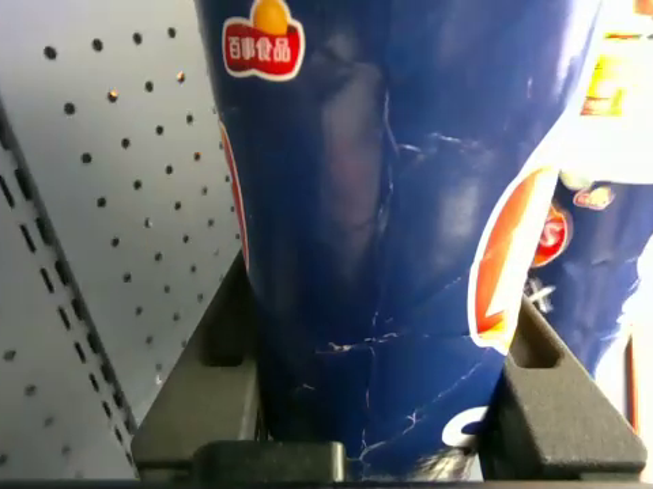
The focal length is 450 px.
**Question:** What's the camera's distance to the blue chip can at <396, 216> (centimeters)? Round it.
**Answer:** Estimated at 6 centimeters.

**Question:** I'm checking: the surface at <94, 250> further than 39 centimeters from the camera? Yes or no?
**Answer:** No

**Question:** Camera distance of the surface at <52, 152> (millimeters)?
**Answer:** Looks like 246 millimeters.

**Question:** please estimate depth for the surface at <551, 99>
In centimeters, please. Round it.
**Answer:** The surface at <551, 99> sits about 5 centimeters away.

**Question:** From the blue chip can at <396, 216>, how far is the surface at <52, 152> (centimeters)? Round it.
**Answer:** Around 25 centimeters, point to point.

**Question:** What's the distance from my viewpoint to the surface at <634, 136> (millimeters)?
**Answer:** 210 millimeters.

